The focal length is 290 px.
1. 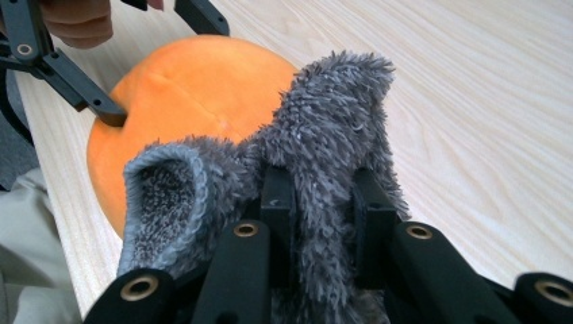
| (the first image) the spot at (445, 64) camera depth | 26 centimeters |
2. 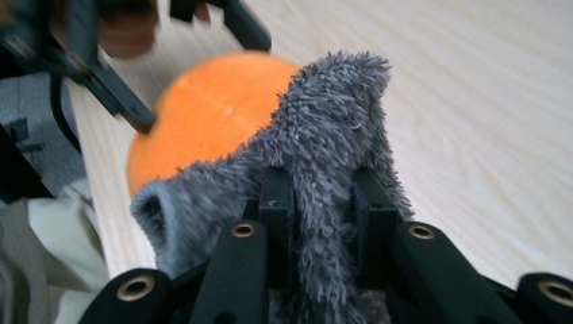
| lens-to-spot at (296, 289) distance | 8 centimeters |
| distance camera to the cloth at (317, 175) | 8 centimeters |
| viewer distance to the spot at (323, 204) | 8 centimeters |
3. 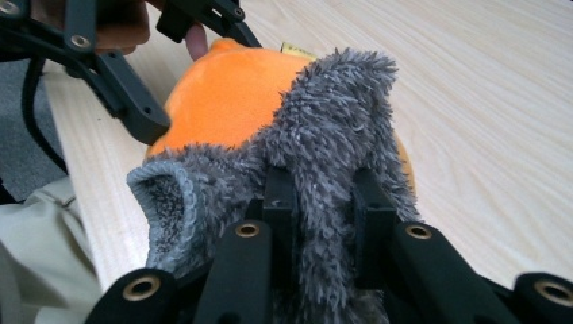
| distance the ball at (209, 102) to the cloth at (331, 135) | 7 centimeters |
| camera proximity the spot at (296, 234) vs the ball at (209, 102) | the spot at (296, 234) |
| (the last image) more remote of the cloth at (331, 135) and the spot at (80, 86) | the spot at (80, 86) |
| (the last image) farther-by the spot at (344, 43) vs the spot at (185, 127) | 19 centimeters |
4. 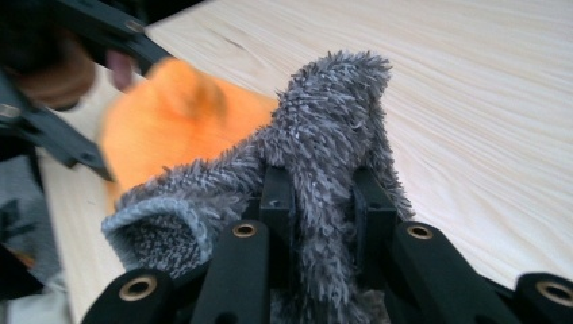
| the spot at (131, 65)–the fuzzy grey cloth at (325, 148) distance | 13 centimeters |
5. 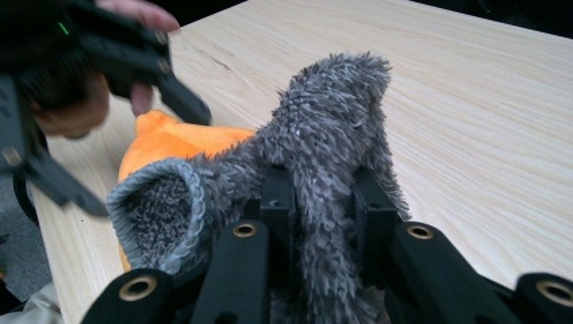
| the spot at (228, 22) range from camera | 53 centimeters |
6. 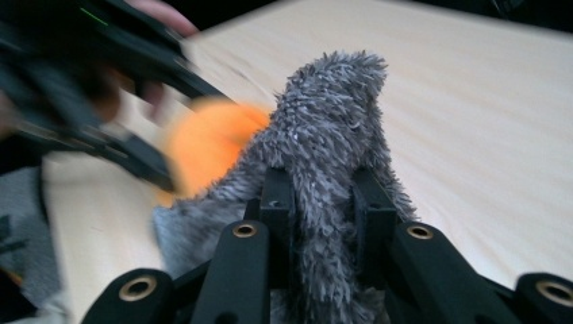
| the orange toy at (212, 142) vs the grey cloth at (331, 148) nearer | the grey cloth |
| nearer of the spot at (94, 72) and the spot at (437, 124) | the spot at (94, 72) |
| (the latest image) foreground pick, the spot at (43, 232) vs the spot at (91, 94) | the spot at (91, 94) |
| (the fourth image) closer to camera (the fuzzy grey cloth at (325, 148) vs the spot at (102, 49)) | the fuzzy grey cloth at (325, 148) |
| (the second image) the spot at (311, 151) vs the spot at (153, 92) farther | the spot at (153, 92) |
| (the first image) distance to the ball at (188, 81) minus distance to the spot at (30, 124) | -9 centimeters |
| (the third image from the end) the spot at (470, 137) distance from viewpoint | 23 centimeters |
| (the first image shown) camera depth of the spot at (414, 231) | 7 centimeters |
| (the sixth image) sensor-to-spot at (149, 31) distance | 18 centimeters |
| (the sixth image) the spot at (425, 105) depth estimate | 31 centimeters |
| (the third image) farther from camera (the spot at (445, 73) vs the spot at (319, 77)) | the spot at (445, 73) |
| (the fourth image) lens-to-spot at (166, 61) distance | 14 centimeters |
